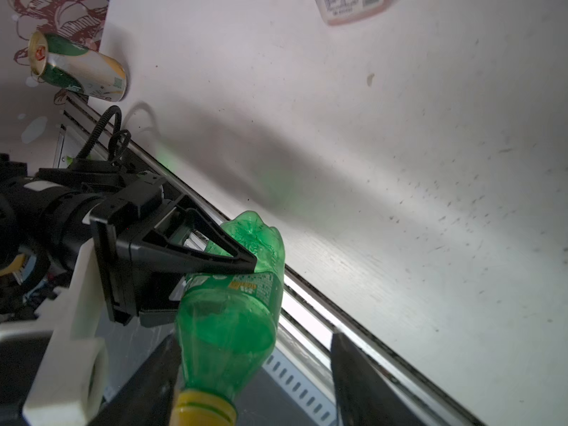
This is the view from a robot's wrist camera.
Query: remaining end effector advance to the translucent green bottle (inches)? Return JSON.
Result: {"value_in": 1.1}
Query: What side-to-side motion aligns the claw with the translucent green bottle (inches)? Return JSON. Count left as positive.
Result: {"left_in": 0.6}
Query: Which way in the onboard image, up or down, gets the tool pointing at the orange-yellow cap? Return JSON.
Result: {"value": "down"}
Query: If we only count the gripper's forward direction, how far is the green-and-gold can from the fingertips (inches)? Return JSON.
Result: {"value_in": 13.0}
